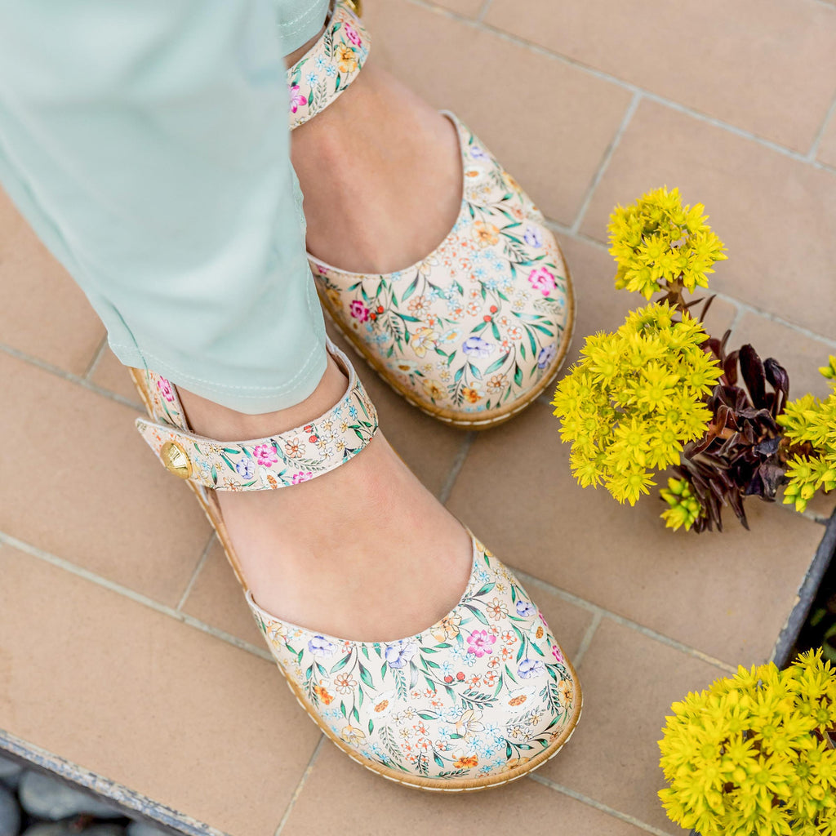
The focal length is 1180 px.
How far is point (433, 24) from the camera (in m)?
0.623
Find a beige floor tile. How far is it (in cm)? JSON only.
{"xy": [633, 544], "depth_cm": 55.4}
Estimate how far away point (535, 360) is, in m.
0.527
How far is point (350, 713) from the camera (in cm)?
48.9
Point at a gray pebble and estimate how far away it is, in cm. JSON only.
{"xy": [59, 799], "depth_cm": 55.3}
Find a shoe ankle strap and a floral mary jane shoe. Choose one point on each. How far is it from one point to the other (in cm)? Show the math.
Shoe ankle strap: pixel (270, 451), depth ≈ 44.1 cm
Floral mary jane shoe: pixel (408, 682), depth ≈ 48.1 cm
Gap across the image ≈ 10.8 cm
Depth gap = 48.1 − 44.1 = 4.0 cm
Distance = √(gap across the image² + depth gap²) = √(10.8² + 4.0²) = 11.5 cm
